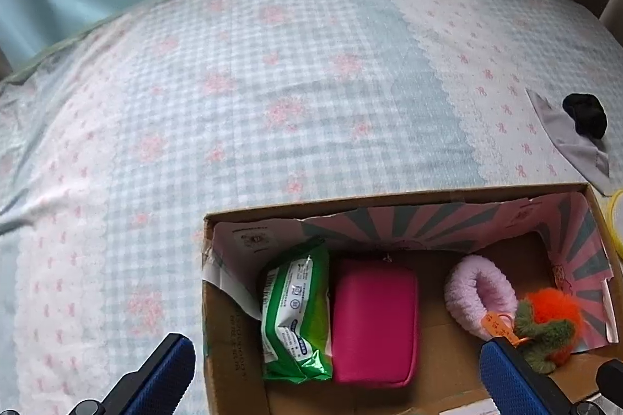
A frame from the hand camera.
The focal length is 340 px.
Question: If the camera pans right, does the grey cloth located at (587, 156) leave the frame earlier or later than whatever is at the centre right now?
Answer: later

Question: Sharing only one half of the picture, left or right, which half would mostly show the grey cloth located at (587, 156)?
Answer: right

